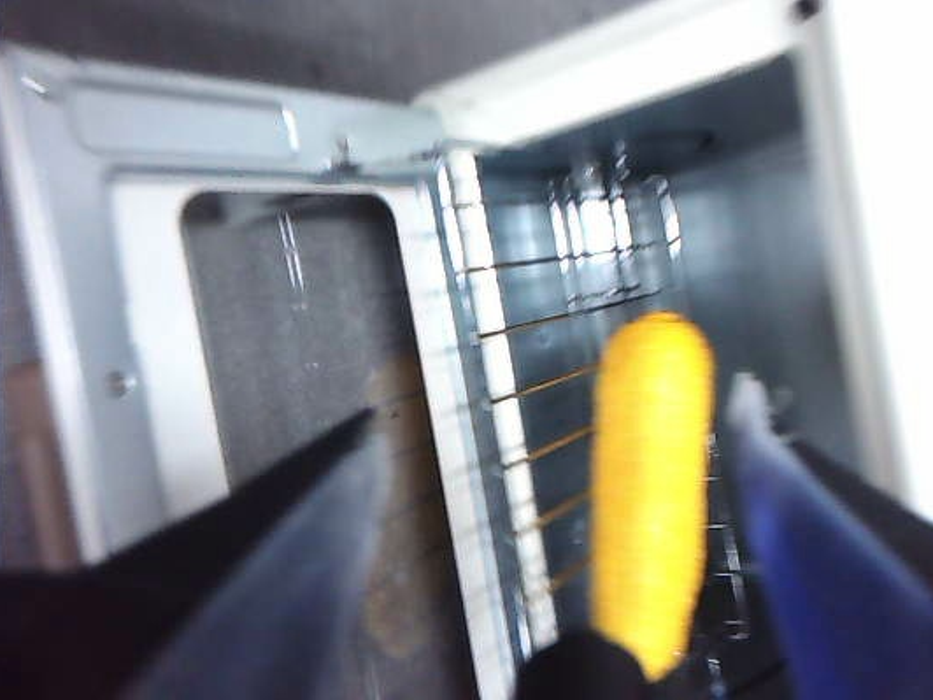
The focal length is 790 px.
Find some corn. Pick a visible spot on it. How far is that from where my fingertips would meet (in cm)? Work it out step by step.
Where the fingertips would meet: at (567, 428), depth ≈ 13.4 cm
Corn: at (651, 492), depth ≈ 29.4 cm
Ahead = object depth − fingertip depth = 29.4 − 13.4 = 16.0 cm
Right of the fingertips ≈ 3.1 cm
Down from the fingertips ≈ 5.4 cm
Total distance = √(ahead² + right² + down²) = √(16.0² + 3.1² + 5.4²) = 17.2 cm
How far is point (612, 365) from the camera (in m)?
0.314
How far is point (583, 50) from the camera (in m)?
0.290
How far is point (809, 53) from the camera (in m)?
0.250
